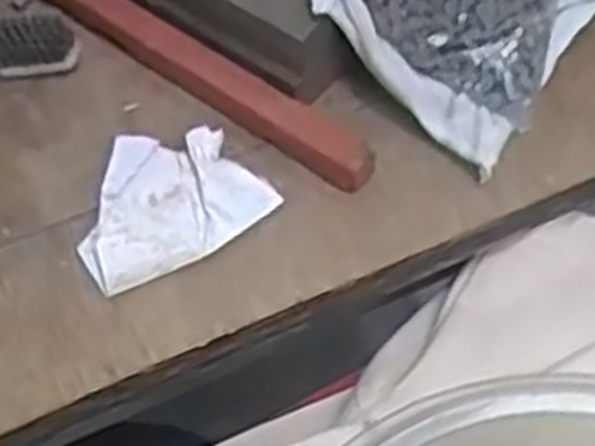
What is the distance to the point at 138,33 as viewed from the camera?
13.34 inches

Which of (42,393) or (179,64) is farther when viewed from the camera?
(179,64)

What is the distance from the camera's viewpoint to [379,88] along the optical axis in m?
0.328

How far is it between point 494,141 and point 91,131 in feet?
0.387

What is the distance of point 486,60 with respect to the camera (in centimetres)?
32.1

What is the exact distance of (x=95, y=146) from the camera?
323 mm

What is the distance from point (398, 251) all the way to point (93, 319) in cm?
8.4

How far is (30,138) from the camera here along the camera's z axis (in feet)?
1.070

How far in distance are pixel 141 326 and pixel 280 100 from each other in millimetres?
77

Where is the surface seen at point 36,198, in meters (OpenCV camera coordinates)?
(-0.073, -0.007, 0.314)

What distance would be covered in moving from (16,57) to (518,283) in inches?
6.44

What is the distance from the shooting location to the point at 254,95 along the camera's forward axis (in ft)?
1.054

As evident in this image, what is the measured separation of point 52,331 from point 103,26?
10.3 centimetres

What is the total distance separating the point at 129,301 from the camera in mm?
297

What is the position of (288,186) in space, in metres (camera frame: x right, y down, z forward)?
(-0.002, -0.011, 0.318)

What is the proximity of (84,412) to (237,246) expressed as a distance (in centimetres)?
6.0

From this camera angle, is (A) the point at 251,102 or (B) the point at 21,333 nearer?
(B) the point at 21,333

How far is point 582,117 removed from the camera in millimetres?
326

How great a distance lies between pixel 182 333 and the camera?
0.951ft

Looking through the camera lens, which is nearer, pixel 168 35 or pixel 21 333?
pixel 21 333

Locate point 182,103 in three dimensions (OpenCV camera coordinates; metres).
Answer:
(-0.034, -0.035, 0.328)
